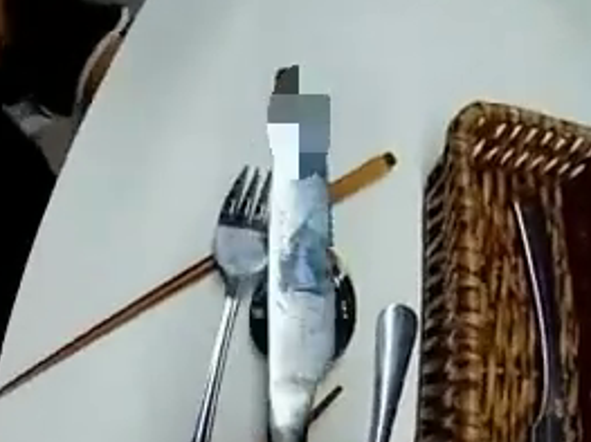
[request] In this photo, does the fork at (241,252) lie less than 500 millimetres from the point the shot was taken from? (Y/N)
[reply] Y
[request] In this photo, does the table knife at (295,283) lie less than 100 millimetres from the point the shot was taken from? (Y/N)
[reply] N
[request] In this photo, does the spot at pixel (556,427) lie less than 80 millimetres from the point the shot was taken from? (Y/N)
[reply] N
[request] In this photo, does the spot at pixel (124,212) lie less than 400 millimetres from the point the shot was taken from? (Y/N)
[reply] Y
